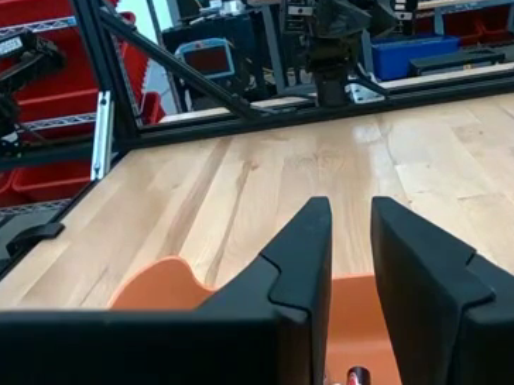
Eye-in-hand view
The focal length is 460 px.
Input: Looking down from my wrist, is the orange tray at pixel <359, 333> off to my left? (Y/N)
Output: N.
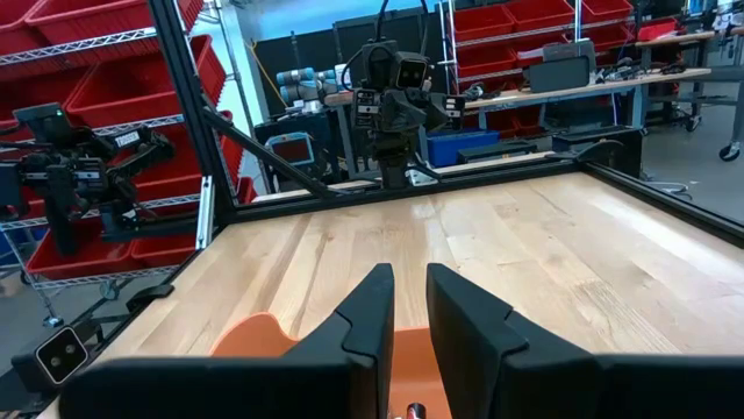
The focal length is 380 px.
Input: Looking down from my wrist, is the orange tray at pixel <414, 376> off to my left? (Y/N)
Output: N.
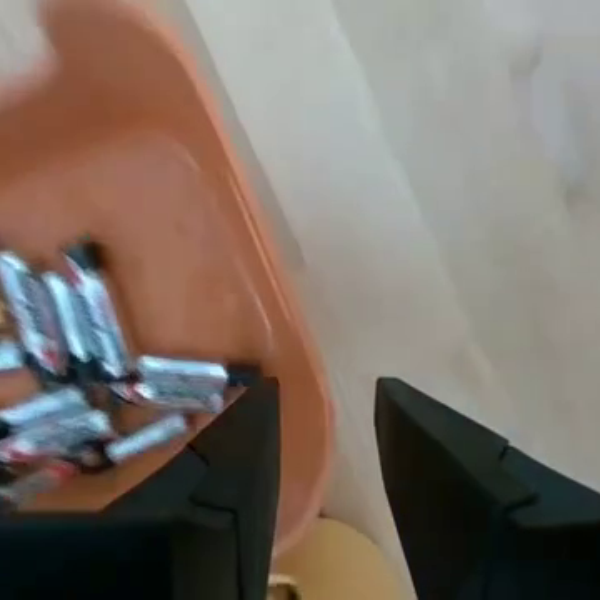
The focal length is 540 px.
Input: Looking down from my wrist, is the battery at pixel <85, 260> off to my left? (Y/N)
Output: Y.
